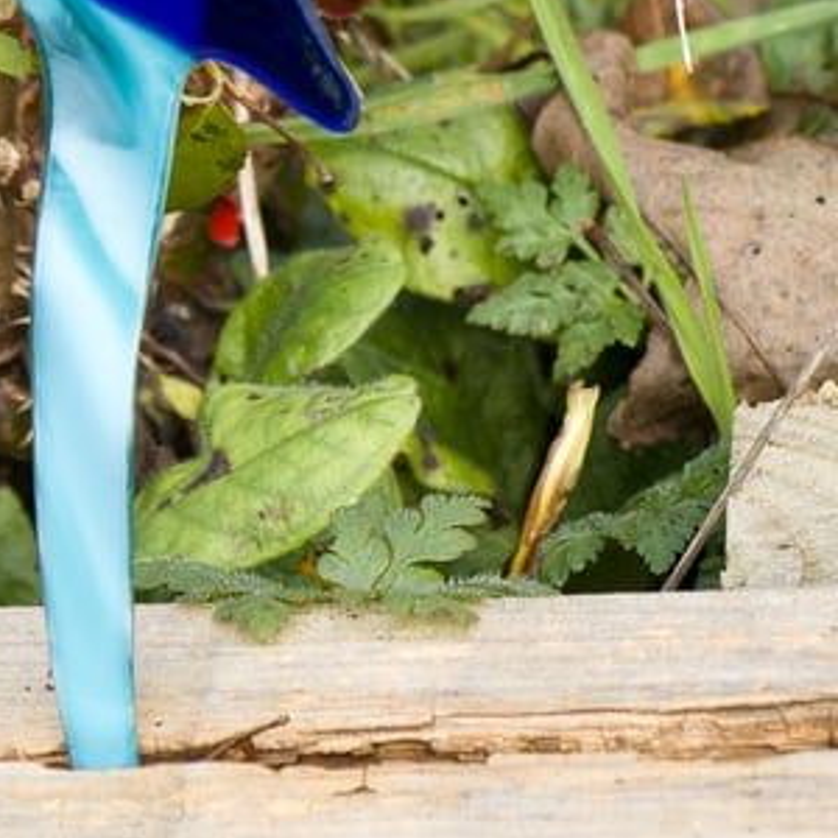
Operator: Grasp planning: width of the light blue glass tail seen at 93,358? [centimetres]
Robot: 1.5
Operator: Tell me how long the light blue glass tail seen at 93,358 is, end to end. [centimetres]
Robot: 10.5
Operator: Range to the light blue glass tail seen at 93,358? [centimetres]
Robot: 51.1
